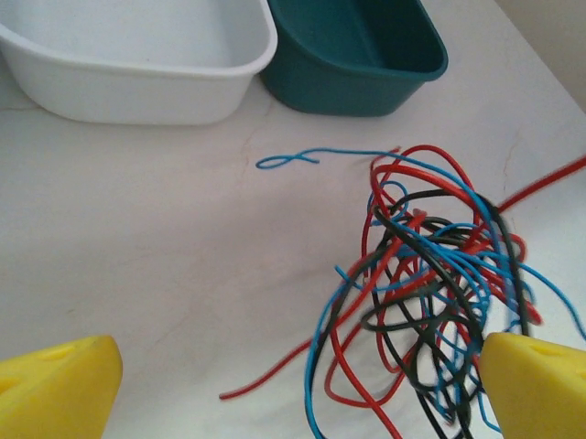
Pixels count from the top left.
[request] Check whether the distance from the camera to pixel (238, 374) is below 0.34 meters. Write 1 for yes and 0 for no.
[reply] 1
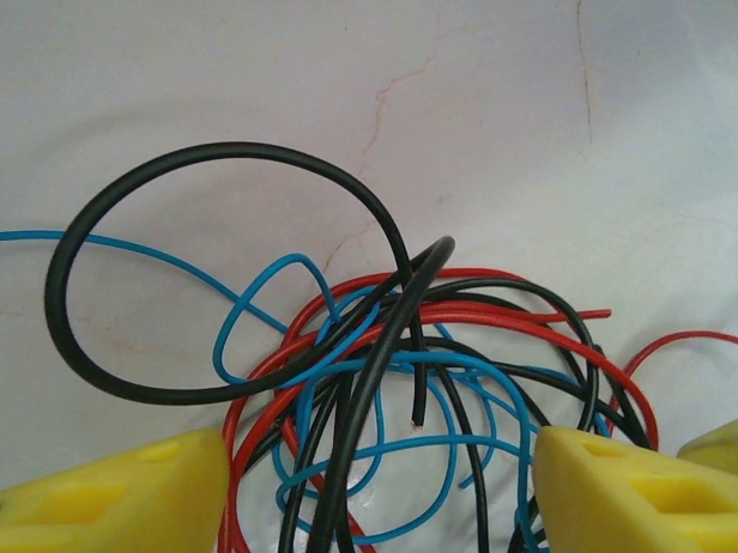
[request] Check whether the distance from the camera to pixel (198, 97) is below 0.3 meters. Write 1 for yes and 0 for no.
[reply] 1
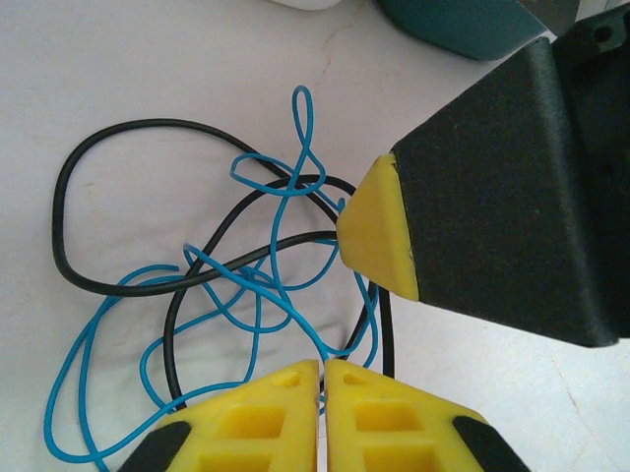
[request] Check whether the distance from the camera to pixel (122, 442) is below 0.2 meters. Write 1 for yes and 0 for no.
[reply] 1
